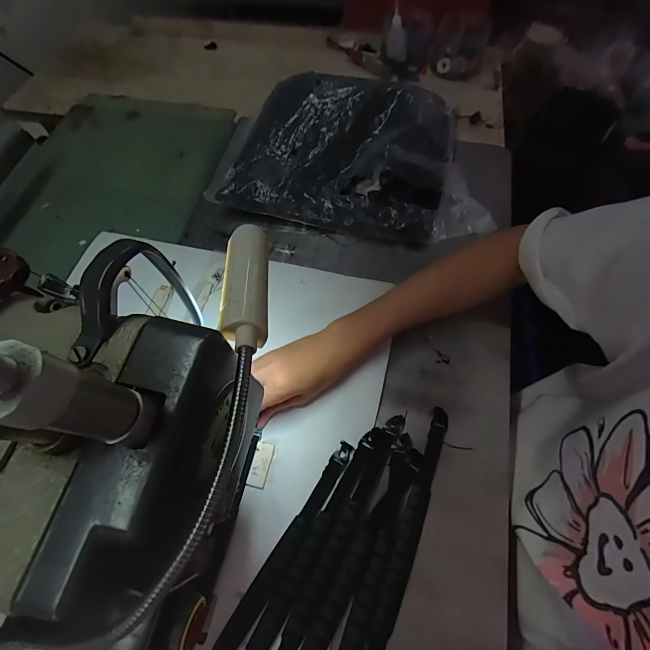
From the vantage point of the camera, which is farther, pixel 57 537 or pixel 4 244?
pixel 4 244

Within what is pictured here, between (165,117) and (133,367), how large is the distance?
1.818 feet

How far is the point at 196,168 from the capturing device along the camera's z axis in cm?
48.5

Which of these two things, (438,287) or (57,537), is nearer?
(57,537)

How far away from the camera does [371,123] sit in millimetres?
465

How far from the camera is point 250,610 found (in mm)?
287

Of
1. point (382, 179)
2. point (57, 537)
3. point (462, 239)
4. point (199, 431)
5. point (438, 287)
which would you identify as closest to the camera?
point (57, 537)

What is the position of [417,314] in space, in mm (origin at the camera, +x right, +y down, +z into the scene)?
(94, -11, 359)

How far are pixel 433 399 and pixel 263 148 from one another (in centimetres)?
35.8

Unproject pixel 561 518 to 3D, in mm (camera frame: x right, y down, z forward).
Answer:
(200, 164, 297)

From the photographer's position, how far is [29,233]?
45.6 centimetres

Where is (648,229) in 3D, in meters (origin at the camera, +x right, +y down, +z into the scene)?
(0.226, -0.067, 0.245)

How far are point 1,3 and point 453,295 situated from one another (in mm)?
1219

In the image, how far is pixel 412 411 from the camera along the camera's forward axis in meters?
0.353

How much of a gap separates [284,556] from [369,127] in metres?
0.496

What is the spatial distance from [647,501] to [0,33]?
54.77 inches

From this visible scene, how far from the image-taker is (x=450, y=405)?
1.168 ft

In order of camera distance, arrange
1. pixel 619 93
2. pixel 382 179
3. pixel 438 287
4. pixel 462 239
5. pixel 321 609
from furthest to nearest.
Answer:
pixel 619 93 > pixel 382 179 > pixel 462 239 > pixel 438 287 > pixel 321 609

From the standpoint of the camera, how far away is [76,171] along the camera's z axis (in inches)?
19.20

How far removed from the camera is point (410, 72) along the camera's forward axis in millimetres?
582

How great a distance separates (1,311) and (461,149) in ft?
1.711

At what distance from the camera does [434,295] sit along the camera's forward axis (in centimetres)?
35.3

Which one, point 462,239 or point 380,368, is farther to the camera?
point 462,239
